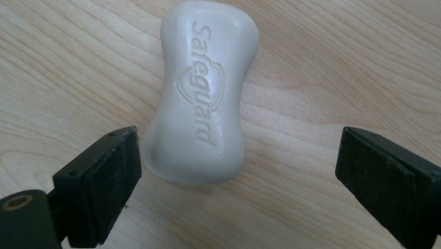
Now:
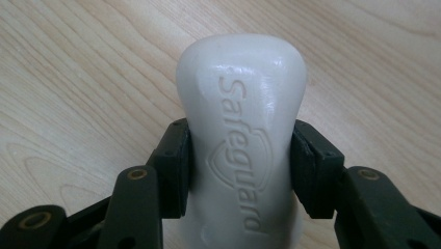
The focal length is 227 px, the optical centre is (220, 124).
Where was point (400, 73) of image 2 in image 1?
out of view
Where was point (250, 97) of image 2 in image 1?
moved
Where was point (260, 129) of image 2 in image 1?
moved
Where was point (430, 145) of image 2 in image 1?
[389, 62]
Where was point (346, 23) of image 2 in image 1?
out of view
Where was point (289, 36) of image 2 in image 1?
out of view
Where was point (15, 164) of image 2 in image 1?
out of view
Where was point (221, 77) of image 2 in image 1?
moved
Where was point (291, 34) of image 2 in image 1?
out of view
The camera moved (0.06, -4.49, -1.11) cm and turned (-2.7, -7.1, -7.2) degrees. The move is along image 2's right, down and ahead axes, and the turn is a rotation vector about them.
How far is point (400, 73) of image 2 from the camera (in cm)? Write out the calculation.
Match in image 1: out of view, so can't triangulate
Estimated depth ~ 14.1 cm
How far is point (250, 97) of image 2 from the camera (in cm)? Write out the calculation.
Match in image 1: it moved, so can't triangulate
Estimated depth ~ 6.6 cm
